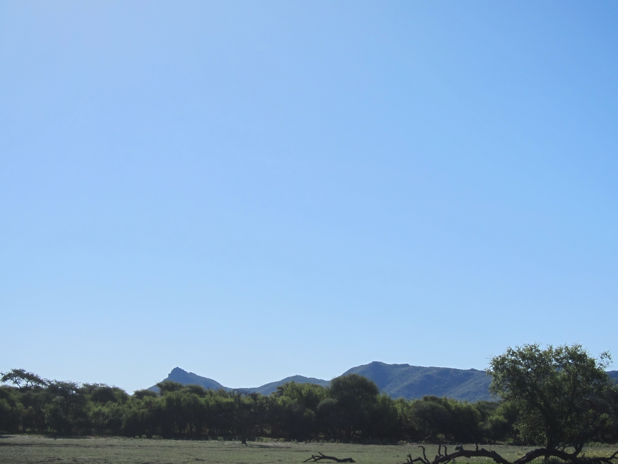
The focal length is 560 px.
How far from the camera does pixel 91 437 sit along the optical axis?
257ft

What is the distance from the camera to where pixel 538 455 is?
129 feet

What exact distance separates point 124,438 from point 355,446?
3252cm

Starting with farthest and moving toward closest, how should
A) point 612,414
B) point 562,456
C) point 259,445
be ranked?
1. point 259,445
2. point 612,414
3. point 562,456

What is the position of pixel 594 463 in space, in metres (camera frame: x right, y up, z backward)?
(19.78, -16.05, -36.74)

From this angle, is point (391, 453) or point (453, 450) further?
point (453, 450)

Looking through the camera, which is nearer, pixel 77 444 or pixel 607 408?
pixel 607 408

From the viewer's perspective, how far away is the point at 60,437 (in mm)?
76438

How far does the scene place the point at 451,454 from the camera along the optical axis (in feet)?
130

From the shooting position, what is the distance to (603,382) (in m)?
39.2

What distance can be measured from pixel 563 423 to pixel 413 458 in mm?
13911

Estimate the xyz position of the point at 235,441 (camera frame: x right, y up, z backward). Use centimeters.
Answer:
(-1021, -2922, -7688)

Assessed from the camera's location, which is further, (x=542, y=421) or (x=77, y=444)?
(x=77, y=444)

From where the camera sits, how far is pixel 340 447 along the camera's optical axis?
6762cm

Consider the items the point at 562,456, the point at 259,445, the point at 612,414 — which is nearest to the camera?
the point at 562,456

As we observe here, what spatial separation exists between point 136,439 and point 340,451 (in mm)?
30451

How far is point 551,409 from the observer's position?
39.7 m

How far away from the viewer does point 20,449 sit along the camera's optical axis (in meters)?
49.6

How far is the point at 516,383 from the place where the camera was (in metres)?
40.3

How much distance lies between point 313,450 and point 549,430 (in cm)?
2701

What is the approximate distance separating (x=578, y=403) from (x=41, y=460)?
3787cm

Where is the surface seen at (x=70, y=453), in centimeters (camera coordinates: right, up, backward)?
(-1894, -1771, -4468)

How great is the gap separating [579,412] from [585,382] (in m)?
2.43
